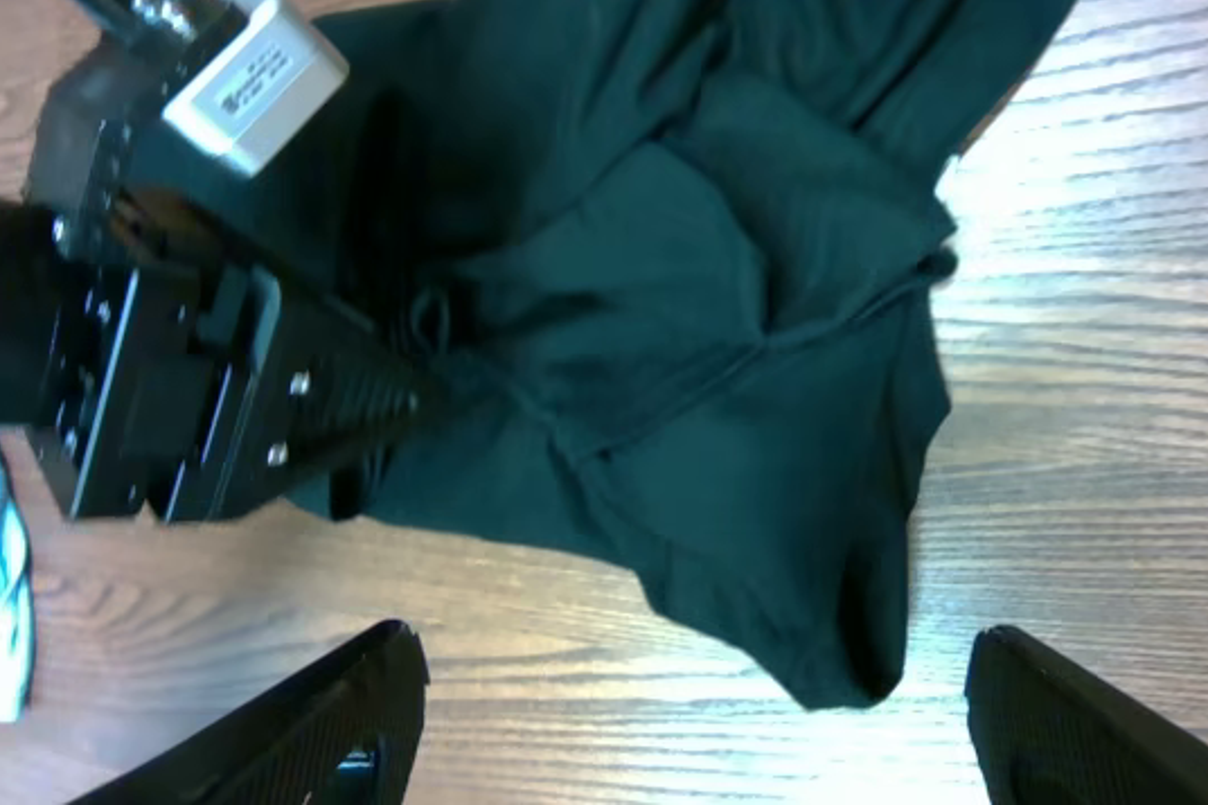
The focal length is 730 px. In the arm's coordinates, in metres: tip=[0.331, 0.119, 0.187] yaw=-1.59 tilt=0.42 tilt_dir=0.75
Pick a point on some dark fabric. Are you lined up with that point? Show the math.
Dark fabric: pixel (607, 177)
Where the gripper would land: (842, 434)
Gap right in the picture ≈ -0.084 m
Gap up in the picture ≈ 0.090 m
Picture right, in the arm's axes = (cos(yaw), sin(yaw)) = (cos(-1.59), sin(-1.59)) = (-0.019, -1.000)
Picture up, in the arm's axes = (-sin(yaw), cos(yaw)) = (1.000, -0.019)
Move = gap right × picture right + gap up × picture up = -0.084 × (-0.019, -1.000) + 0.090 × (1.000, -0.019) = (0.092, 0.082) m
Target = tip + move = (0.331, 0.119) + (0.092, 0.082) = (0.423, 0.201) m
Distance to move = √(0.092² + 0.082²) = 0.123 m
Lined up (within 0.02 m)? 0.123 ≥ 0.02, so no
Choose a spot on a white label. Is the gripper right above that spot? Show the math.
White label: pixel (262, 71)
Where the gripper would land: (842, 434)
Gap right in the picture ≈ -0.131 m
Gap up in the picture ≈ 0.103 m
Picture right, in the arm's axes = (cos(yaw), sin(yaw)) = (cos(-1.59), sin(-1.59)) = (-0.019, -1.000)
Picture up, in the arm's axes = (-sin(yaw), cos(yaw)) = (1.000, -0.019)
Move = gap right × picture right + gap up × picture up = -0.131 × (-0.019, -1.000) + 0.103 × (1.000, -0.019) = (0.105, 0.129) m
Target = tip + move = (0.331, 0.119) + (0.105, 0.129) = (0.436, 0.248) m
Distance to move = √(0.105² + 0.129²) = 0.166 m
Lined up (within 0.02 m)? 0.166 ≥ 0.02, so no
